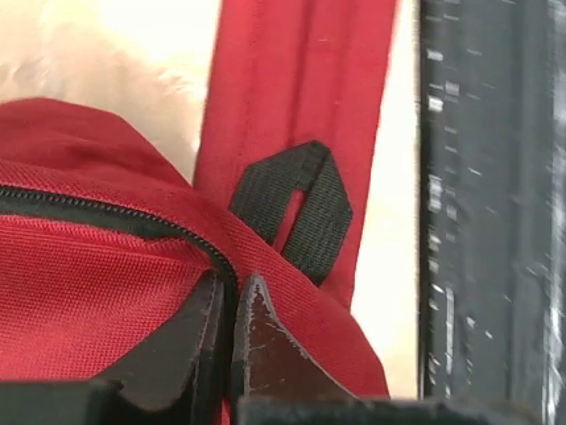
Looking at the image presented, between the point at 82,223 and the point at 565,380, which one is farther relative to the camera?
the point at 565,380

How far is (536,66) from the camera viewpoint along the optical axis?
0.825ft

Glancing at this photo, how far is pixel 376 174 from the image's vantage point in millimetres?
261

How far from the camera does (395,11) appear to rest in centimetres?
25.0

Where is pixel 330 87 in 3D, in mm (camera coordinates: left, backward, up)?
(-23, -252, 61)

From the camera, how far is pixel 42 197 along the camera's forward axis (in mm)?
141

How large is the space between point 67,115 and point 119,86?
0.121 feet

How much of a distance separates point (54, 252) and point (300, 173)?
132 mm

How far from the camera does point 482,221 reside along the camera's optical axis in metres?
0.263

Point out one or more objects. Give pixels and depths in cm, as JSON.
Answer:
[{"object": "student bag", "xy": [5, 300], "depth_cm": 14.6}]

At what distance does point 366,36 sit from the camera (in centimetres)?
25.0

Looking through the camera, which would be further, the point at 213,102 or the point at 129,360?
the point at 213,102

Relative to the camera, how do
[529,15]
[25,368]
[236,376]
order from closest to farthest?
[236,376] < [25,368] < [529,15]

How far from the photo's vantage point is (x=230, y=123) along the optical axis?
0.252 metres

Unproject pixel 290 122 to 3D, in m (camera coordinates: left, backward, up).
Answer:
(-0.004, -0.252, 0.044)

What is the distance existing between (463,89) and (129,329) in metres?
0.195

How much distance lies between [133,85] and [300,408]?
24.2cm

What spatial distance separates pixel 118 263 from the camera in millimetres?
150
